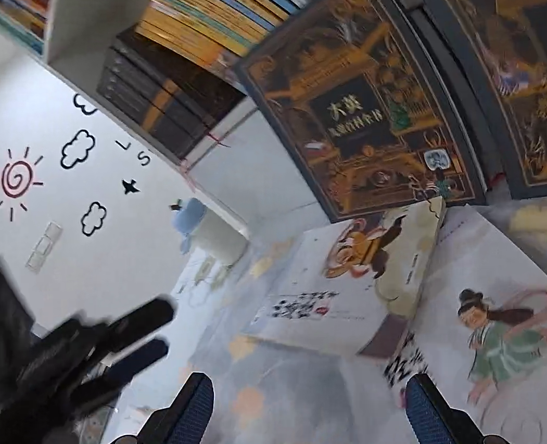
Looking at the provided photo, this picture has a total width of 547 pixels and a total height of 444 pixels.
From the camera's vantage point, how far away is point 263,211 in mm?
605

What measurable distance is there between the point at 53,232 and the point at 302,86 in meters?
1.56

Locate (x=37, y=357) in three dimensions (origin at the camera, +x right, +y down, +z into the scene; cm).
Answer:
(-12.7, 6.1, 12.3)

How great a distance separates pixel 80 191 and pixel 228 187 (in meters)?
1.31

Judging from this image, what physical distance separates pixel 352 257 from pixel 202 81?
1.177ft

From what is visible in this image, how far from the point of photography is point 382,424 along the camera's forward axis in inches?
6.94

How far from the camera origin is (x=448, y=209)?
10.76 inches

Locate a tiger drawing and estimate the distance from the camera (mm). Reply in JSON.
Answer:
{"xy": [360, 248], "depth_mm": 331}

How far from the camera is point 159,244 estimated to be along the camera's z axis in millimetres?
1674

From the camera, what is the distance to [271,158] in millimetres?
483

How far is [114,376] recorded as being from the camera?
21.2cm

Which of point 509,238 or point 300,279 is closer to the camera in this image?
point 509,238

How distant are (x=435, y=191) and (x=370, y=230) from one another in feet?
0.28

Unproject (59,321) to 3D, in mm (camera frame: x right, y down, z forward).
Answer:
(-1089, 417, 1287)

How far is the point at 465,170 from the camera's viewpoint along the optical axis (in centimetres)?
25.5

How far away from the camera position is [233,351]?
1.260 ft

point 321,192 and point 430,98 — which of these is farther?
point 321,192

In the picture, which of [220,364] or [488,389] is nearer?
[488,389]
